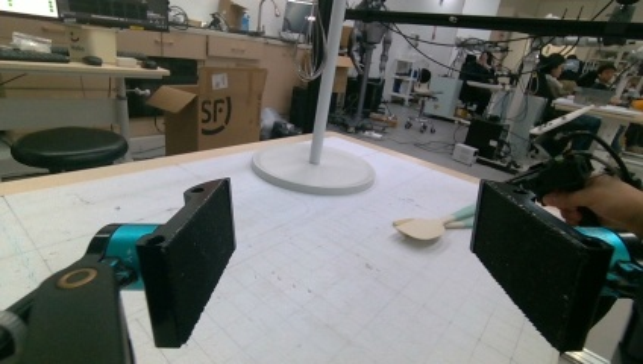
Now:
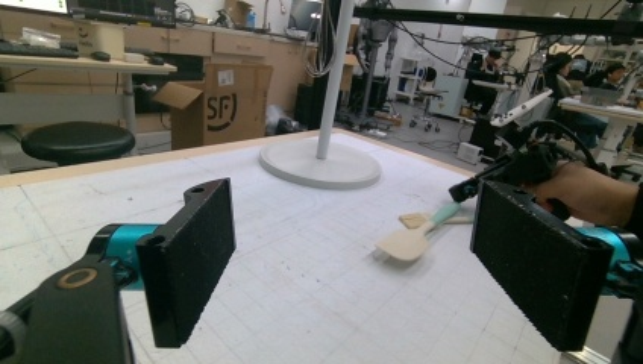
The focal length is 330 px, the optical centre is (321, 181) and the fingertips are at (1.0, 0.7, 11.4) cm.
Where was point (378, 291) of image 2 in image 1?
[371, 301]
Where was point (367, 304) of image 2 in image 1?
[360, 314]
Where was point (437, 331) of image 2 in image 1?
[431, 342]
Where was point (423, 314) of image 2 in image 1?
[417, 325]
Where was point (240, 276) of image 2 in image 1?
[229, 288]
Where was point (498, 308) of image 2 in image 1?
[493, 317]
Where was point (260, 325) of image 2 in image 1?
[249, 340]
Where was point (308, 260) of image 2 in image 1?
[300, 269]
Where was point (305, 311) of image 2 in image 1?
[296, 324]
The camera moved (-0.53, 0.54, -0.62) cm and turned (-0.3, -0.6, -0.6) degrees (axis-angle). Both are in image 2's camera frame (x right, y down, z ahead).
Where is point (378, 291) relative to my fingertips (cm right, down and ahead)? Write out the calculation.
Match in image 1: (371, 301)
Lens distortion: small
Without the rotation = (371, 301) rotated by (0.3, 0.6, 0.6) degrees = (373, 300)
Parallax in y = 300 - 291 = 9 px, too small to triangulate
Estimated depth ≈ 28.9 cm
Right of the camera = (x - centre x) · depth / focal length = (378 - 321) · 28.9 / 330 = 5.0 cm
Down from the camera = (y - centre y) · depth / focal length = (291 - 181) · 28.9 / 330 = 9.6 cm
Offset = (right, down, depth) - fingertips = (5.0, 9.6, 28.9) - (1.0, 0.7, 11.4) = (4.0, 8.9, 17.5) cm
Is that point where the fingertips would close? no
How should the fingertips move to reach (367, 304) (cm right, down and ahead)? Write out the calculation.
Match in image 1: (360, 314)
Lens distortion: small
Without the rotation = (360, 314) rotated by (0.3, 0.6, 0.6) degrees = (362, 313)
Parallax in y = 313 - 304 = 9 px, too small to triangulate
Estimated depth ≈ 27.3 cm
Right of the camera = (x - centre x) · depth / focal length = (367 - 321) · 27.3 / 330 = 3.8 cm
Down from the camera = (y - centre y) · depth / focal length = (304 - 181) · 27.3 / 330 = 10.2 cm
Offset = (right, down, depth) - fingertips = (3.8, 10.2, 27.3) - (1.0, 0.7, 11.4) = (2.8, 9.5, 15.9) cm
Is that point where the fingertips would close? no
